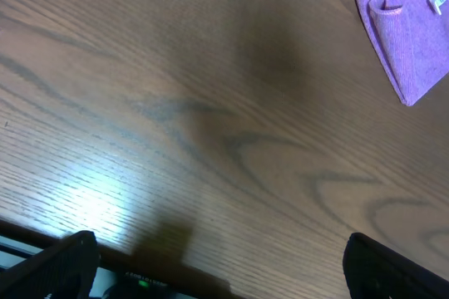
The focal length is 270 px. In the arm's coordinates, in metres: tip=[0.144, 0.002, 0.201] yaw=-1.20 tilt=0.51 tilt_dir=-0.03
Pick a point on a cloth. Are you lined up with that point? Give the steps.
Cloth: pixel (421, 40)
Spot straight below the gripper: (176, 181)
Error right in the picture ≈ 0.323 m
Error up in the picture ≈ 0.187 m
Picture right, in the arm's axes = (cos(yaw), sin(yaw)) = (cos(-1.20), sin(-1.20)) = (0.362, -0.932)
Picture up, in the arm's axes = (-sin(yaw), cos(yaw)) = (0.932, 0.362)
Move = error right · picture right + error up · picture up = 0.323 · (0.362, -0.932) + 0.187 · (0.932, 0.362) = (0.291, -0.233) m
New position = tip + move = (0.144, 0.002) + (0.291, -0.233) = (0.435, -0.231) m
Distance to move = √(0.291² + (-0.233)²) = 0.373 m
Lined up (within 0.02 m)? 0.373 ≥ 0.02, so no
